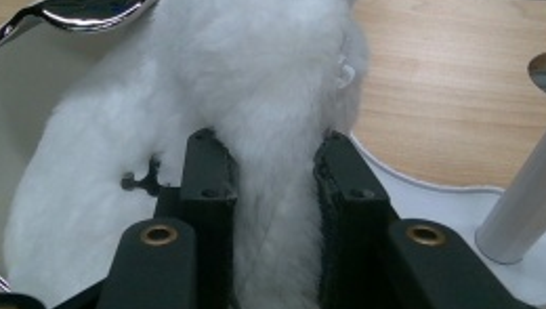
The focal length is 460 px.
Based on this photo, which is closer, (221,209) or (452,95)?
(221,209)

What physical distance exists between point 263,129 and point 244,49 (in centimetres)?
1.6

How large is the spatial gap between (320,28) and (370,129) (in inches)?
7.39

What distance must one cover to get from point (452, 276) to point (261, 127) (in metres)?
0.042

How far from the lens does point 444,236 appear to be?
7.3 cm

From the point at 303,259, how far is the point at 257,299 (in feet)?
0.038

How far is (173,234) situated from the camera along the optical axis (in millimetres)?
69

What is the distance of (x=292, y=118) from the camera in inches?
3.54

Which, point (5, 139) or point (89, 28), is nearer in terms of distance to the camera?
point (89, 28)

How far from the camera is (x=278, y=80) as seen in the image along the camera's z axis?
9.0 centimetres

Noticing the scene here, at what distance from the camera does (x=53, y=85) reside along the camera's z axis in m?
0.185

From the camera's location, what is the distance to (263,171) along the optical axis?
88mm

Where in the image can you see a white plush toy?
[257, 45]

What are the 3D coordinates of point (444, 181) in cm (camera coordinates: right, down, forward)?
(8.9, 1.4, 24.9)

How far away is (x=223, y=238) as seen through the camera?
0.077m

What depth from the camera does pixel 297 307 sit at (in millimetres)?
87

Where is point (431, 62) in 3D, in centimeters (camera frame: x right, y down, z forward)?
(10.3, -6.1, 30.9)

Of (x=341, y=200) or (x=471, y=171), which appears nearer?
(x=341, y=200)
